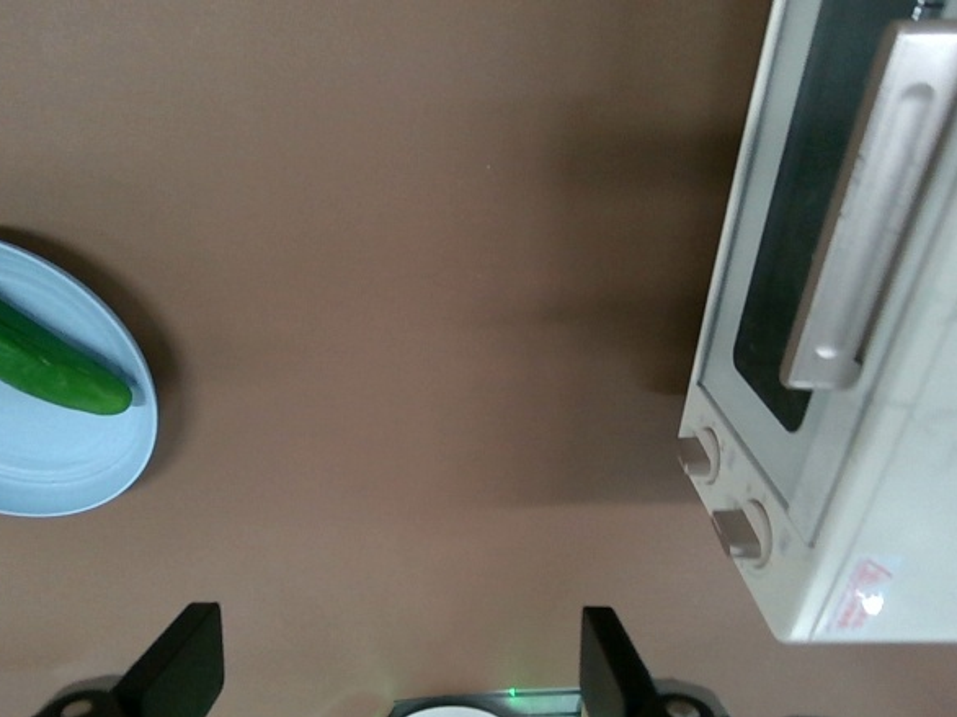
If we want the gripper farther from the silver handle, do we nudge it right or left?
Left

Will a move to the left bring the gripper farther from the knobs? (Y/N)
Y

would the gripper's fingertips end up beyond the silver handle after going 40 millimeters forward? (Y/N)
N

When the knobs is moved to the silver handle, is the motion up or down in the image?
Up

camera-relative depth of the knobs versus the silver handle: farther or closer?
Farther

